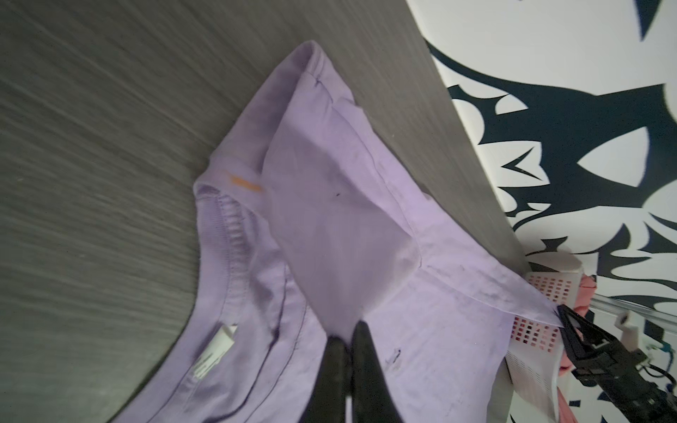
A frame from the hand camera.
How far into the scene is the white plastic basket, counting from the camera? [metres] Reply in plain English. That's 0.483 m.
